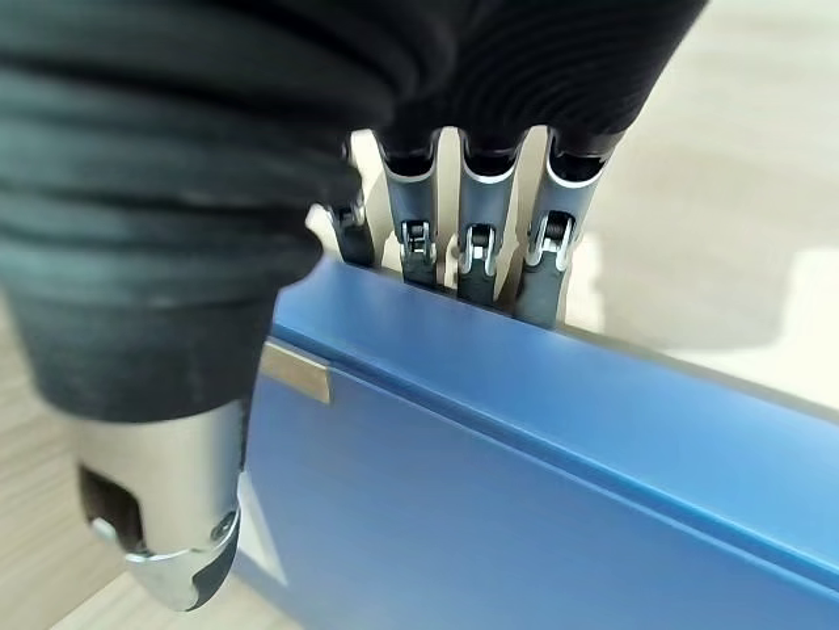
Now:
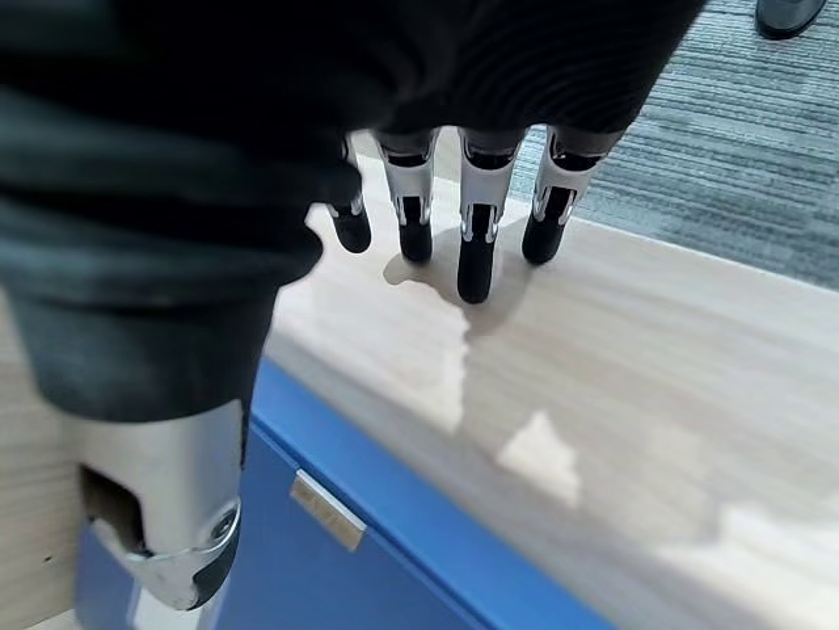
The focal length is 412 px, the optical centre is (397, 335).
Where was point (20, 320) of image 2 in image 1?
on the gripper
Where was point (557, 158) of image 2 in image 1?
on the gripper
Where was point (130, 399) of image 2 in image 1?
on the gripper
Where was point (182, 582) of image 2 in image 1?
on the gripper
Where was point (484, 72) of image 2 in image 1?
on the gripper
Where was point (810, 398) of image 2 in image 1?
out of view
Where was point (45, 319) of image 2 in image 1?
on the gripper
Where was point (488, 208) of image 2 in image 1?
on the gripper
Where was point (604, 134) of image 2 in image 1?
on the gripper
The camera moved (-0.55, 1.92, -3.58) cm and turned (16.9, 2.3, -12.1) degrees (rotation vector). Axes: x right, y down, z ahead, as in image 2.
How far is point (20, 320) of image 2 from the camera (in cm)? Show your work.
Same point in image 1: it moves with the camera, so can't triangulate
Depth by eye ≈ 6.0 cm
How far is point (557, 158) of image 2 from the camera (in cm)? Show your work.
Same point in image 1: it moves with the camera, so can't triangulate
Depth by eye ≈ 12.3 cm
